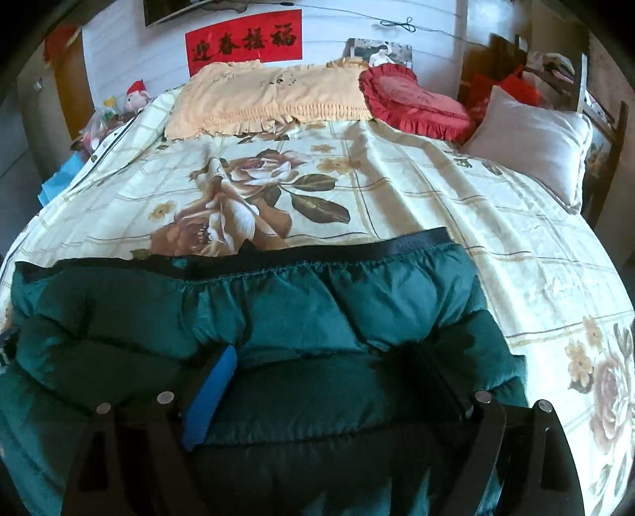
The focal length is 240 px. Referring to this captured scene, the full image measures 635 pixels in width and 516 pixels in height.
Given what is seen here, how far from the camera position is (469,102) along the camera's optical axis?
62.7 centimetres

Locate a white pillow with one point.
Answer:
(532, 139)

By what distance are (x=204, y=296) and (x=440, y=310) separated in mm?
124

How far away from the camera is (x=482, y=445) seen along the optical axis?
1.76 inches

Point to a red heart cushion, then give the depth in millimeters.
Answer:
(413,99), 512 millimeters

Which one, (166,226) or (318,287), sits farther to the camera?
(166,226)

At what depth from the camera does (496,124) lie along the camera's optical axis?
0.457 metres

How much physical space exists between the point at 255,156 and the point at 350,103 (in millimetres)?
409

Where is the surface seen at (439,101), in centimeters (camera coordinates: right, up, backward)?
(35.0, 53.1, -50.9)

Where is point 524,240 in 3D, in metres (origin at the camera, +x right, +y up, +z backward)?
(0.254, 0.051, -0.223)

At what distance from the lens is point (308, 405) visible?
9.2cm

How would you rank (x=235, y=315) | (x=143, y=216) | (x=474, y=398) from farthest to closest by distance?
(x=143, y=216) > (x=235, y=315) > (x=474, y=398)

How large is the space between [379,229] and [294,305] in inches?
5.68

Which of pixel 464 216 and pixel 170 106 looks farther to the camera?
pixel 170 106

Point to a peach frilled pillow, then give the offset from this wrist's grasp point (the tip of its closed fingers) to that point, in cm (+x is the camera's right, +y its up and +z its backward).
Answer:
[270,95], offset (-14.3, 57.4, -41.9)

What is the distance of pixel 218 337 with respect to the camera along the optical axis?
114 millimetres

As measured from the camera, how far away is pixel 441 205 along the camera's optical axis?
0.822 feet

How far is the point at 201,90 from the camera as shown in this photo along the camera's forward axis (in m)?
0.547

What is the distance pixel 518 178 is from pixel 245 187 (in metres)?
0.497

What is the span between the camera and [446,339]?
11.3 centimetres
